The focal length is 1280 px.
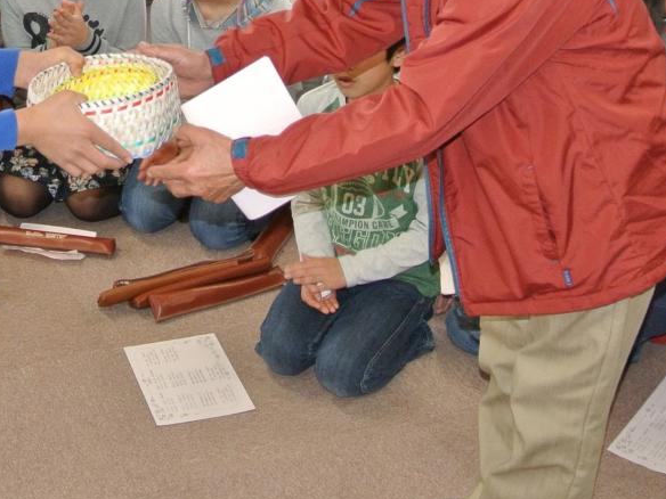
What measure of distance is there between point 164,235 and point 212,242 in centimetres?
17

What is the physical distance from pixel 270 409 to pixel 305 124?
1071 millimetres

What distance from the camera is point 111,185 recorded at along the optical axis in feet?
11.9

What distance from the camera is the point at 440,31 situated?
183 cm

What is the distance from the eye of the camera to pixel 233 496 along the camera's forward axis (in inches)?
102

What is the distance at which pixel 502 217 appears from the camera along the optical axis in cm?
195

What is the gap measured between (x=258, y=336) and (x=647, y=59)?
1.44 m

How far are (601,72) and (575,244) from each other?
256mm

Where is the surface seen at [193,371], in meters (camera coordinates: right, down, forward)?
(-0.32, 0.28, 2.97)

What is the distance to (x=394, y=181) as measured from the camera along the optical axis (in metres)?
2.90

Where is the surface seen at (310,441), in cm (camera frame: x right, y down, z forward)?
(-5, 41, 276)

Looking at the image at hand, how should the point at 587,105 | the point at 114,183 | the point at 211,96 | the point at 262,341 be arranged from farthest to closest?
the point at 114,183 > the point at 262,341 > the point at 211,96 > the point at 587,105

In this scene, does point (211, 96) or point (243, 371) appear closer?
point (211, 96)

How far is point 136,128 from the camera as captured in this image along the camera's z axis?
7.28 ft

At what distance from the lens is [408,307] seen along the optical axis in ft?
9.70

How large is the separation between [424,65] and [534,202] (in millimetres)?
266

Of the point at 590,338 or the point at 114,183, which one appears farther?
the point at 114,183

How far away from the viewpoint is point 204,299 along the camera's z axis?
321cm

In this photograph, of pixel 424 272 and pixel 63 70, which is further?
pixel 424 272

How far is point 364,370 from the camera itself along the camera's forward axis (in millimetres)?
2863

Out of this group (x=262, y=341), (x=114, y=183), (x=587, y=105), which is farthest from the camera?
(x=114, y=183)

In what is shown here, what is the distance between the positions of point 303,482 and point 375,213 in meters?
0.64

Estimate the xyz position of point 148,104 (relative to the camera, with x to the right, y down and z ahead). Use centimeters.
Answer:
(-32, -25, 222)
